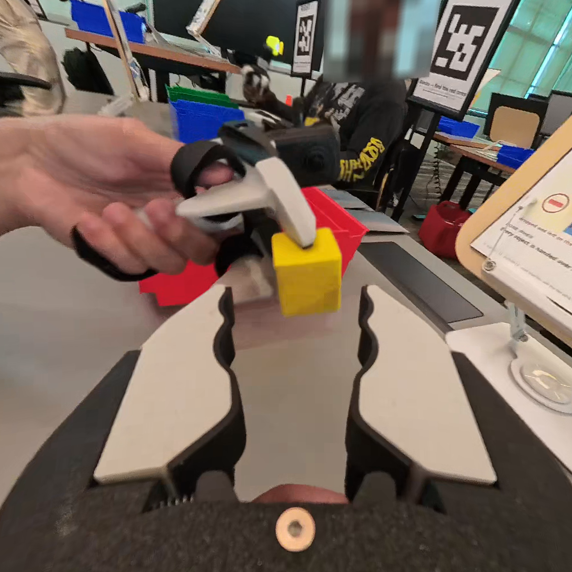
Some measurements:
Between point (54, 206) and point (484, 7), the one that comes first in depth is point (54, 206).
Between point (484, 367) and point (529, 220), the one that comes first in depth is point (529, 220).
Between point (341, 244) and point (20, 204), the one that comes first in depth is point (20, 204).
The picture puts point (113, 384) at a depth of 79 millimetres.
